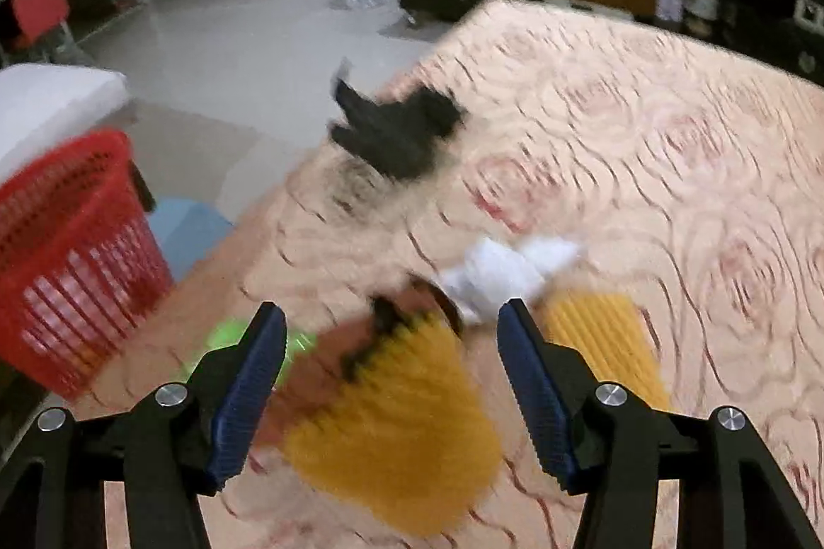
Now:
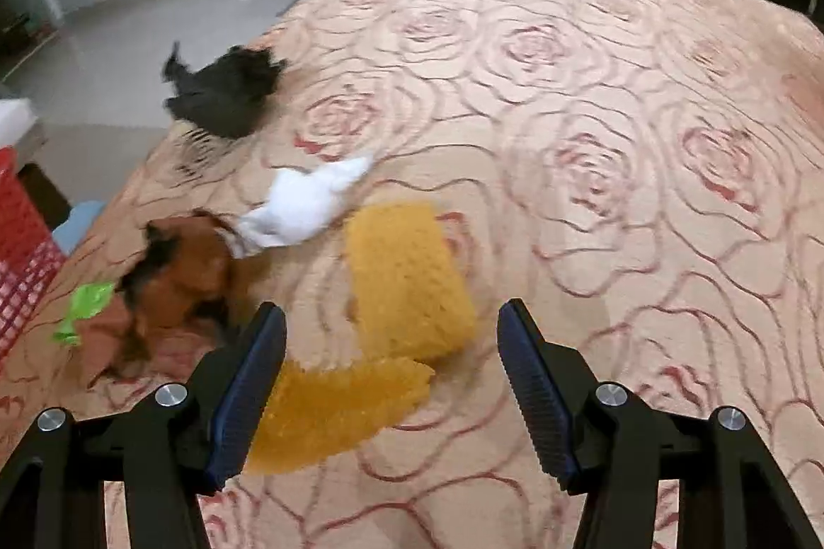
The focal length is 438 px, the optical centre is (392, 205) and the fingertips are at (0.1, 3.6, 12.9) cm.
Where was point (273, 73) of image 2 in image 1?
[453, 121]
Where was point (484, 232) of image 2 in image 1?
[666, 330]
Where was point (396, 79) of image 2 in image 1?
[570, 150]
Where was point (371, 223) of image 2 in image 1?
[581, 313]
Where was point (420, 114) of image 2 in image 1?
[599, 196]
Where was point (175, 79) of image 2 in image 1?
[348, 106]
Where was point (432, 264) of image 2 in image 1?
[635, 360]
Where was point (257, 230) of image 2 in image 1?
[461, 304]
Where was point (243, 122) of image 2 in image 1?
[414, 165]
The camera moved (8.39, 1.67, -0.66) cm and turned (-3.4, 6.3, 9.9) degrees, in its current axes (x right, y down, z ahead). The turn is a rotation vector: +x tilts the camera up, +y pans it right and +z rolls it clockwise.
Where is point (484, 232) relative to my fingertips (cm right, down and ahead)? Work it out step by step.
In image 1: (666, 330)
Lens distortion: too large to triangulate
Depth by eye ~ 21.3 cm
Right of the camera ~ 4.6 cm
Down from the camera ~ 1.4 cm
From the fingertips = (right, down, depth) - fingertips = (4.6, 1.4, 21.3) - (0.1, 3.6, 12.9) = (4.5, -2.2, 8.4) cm
Between the fingers? no
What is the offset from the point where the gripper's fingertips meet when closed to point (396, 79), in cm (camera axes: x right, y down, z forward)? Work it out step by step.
In image 1: (570, 150)
Lens distortion: too large to triangulate
Depth by eye ~ 31.4 cm
Right of the camera ~ 0.3 cm
Down from the camera ~ -9.3 cm
From the fingertips = (right, down, depth) - fingertips = (0.3, -9.3, 31.4) - (0.1, 3.6, 12.9) = (0.2, -12.9, 18.5) cm
Between the fingers? no
